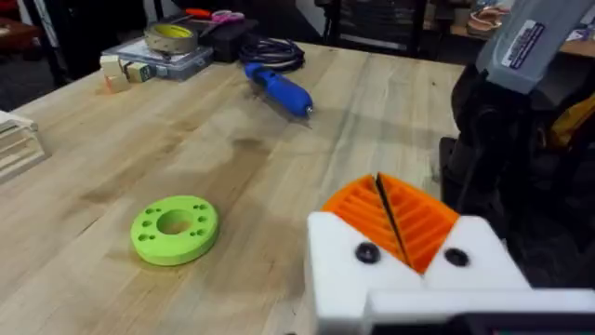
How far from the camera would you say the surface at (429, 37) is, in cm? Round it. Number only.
170

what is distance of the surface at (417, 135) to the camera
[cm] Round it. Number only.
56

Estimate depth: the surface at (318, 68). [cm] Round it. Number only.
78

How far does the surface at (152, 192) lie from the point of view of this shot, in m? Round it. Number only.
0.43

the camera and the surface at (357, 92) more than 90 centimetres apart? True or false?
false

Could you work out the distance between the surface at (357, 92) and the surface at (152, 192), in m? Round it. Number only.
0.44

